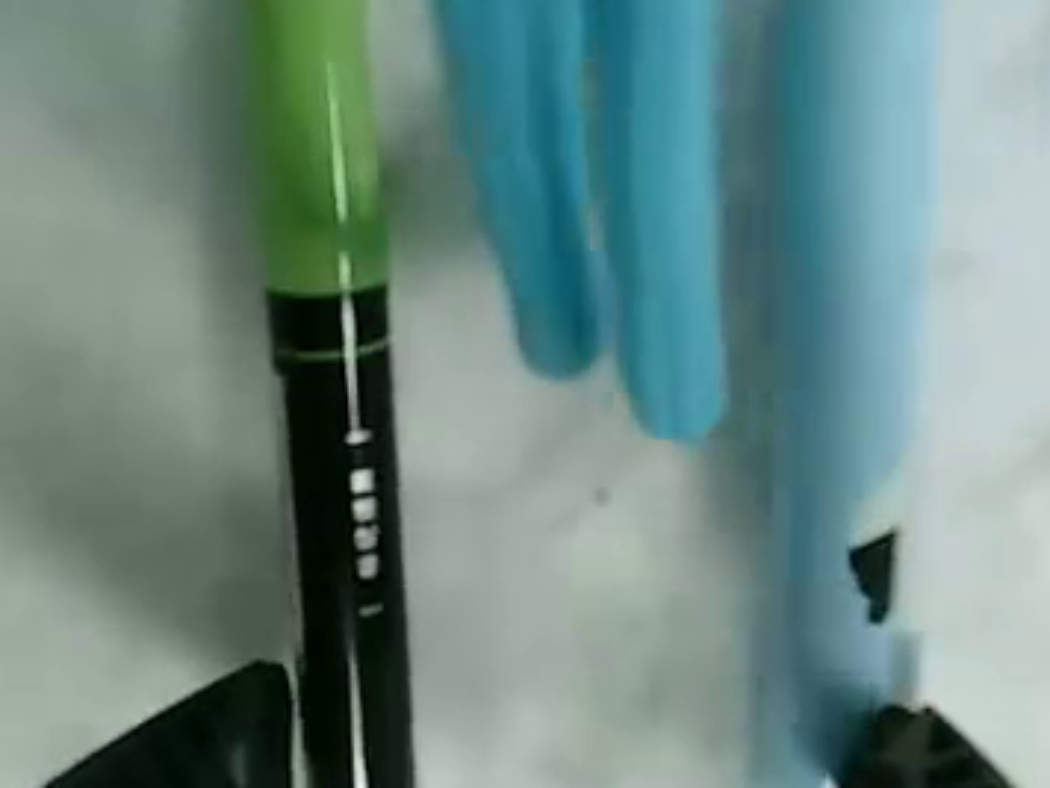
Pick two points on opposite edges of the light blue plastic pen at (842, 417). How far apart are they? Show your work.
Real size ≈ 1.3 cm
Edges: (778, 416), (913, 420)
Size in the image = √((913 - 778)² + (420 - 416)²) = 135 px
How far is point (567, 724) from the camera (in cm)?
14.9
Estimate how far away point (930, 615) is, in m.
0.142
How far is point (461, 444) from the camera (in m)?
0.136
